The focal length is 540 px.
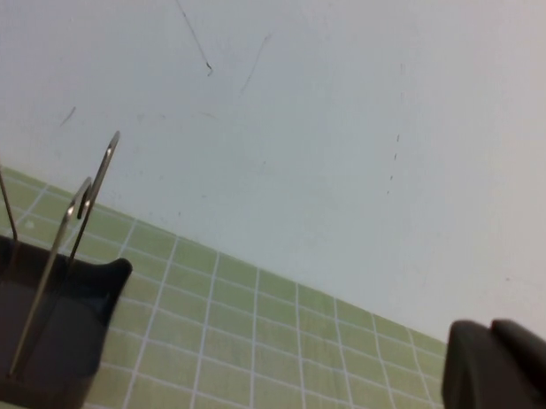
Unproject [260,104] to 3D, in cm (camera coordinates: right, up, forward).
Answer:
(-1.2, 10.1, 54.1)

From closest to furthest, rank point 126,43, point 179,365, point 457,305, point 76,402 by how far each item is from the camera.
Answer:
point 76,402
point 179,365
point 126,43
point 457,305

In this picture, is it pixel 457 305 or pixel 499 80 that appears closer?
pixel 499 80

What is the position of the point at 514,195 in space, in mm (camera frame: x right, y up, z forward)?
(258, 10, 577)

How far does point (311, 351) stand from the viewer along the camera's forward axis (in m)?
0.536

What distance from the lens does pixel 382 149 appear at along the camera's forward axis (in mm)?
558

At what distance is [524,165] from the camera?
0.561m

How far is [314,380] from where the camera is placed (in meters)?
0.502

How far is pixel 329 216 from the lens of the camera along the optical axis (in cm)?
59.4

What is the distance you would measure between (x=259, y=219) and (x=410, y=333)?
0.765 feet

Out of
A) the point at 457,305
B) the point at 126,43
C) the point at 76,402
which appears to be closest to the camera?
the point at 76,402

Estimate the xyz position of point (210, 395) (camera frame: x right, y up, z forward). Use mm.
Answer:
(-50, -154, 431)

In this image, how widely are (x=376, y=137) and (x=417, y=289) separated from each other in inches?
7.80

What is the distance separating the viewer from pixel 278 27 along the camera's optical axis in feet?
1.665

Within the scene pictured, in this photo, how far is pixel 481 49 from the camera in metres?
0.512

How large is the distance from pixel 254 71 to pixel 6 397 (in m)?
0.347

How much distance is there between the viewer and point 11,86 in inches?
21.33

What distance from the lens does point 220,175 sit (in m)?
0.575

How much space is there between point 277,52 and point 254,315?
26.1 centimetres

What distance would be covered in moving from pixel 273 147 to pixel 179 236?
150mm

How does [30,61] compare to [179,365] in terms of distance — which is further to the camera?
[30,61]

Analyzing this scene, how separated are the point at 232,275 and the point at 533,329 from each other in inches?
14.69
